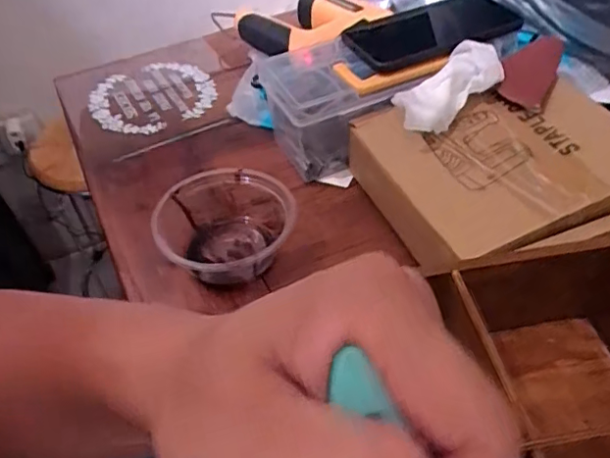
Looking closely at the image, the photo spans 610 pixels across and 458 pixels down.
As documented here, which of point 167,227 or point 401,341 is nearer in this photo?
point 401,341

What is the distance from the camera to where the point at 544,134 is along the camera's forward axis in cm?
44.8

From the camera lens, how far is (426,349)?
13.3 centimetres

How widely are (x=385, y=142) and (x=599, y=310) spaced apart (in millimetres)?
216

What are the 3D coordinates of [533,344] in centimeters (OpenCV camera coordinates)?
(16.7, 8.5, 39.8)

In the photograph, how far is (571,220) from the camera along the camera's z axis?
39.2cm

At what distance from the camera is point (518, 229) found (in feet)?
1.270

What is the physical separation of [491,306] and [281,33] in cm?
40.3

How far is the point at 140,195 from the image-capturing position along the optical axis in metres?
0.542

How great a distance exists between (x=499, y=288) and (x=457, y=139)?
0.155m

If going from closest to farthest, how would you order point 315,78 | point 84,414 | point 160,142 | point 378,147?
point 84,414 < point 378,147 < point 315,78 < point 160,142

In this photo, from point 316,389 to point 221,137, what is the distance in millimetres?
521

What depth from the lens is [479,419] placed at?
0.418 feet

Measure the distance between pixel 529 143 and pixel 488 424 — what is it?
36.3 centimetres

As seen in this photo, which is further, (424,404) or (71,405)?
(71,405)

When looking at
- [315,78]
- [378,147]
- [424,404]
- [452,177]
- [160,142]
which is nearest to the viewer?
[424,404]

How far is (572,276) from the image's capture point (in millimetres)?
365

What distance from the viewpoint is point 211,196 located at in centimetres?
48.7

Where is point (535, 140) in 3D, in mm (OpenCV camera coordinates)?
(188, -72, 445)

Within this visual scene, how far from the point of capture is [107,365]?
19.3cm

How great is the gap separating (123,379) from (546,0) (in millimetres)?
593

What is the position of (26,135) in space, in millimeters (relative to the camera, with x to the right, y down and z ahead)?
(-604, -202, 1191)

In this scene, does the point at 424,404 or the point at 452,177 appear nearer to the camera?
the point at 424,404
